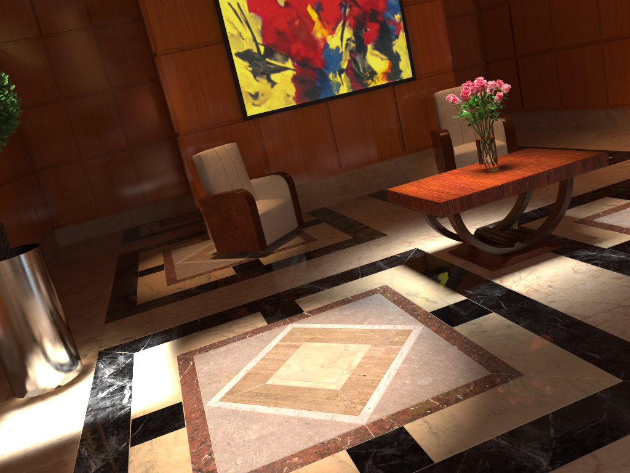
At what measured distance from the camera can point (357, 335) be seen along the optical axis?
9.43ft

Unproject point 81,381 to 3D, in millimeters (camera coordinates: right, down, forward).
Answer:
(-1326, 947, 3096)

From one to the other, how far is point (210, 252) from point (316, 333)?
252 centimetres

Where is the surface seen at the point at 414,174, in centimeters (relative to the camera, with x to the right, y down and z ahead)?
(117, -47, 639)

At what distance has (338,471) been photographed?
191 centimetres

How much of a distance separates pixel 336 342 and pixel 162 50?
375 cm

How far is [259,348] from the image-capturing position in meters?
2.99

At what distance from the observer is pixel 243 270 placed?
4.48 meters

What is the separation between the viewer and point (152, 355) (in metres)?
3.23

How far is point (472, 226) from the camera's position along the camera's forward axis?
423cm

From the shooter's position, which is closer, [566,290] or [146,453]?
[146,453]

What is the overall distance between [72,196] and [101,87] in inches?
59.2

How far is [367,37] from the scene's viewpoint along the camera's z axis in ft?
19.2

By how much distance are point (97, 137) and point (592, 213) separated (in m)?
6.06

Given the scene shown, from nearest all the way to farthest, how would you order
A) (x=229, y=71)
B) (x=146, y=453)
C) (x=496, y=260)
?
(x=146, y=453), (x=496, y=260), (x=229, y=71)

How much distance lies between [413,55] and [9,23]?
5003mm

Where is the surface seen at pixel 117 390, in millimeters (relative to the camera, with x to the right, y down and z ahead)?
(-1042, 930, 2882)

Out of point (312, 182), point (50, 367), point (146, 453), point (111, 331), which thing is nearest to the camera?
point (146, 453)

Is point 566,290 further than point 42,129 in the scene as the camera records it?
No

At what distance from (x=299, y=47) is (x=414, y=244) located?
8.72ft

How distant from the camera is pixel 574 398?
200 centimetres

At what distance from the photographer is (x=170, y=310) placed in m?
3.93

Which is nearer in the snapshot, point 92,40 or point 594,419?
point 594,419
